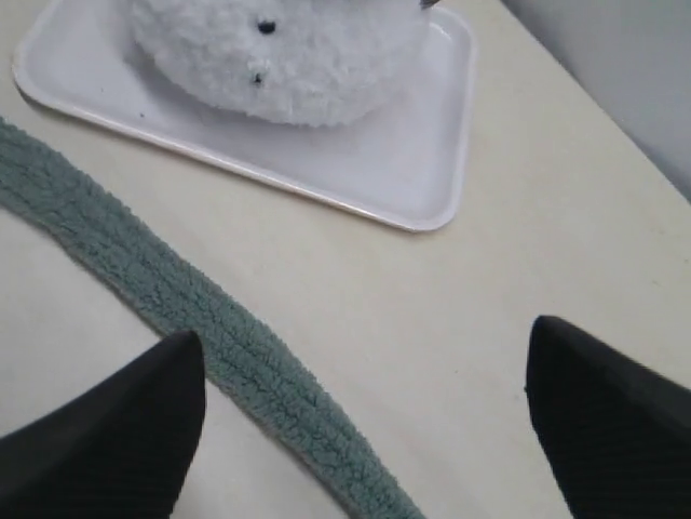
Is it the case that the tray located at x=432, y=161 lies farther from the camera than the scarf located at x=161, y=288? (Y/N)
Y.
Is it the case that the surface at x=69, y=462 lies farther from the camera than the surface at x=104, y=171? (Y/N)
N.
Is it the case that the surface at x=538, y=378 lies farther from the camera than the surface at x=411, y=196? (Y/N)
N.
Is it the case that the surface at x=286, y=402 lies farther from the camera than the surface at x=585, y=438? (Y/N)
Y.
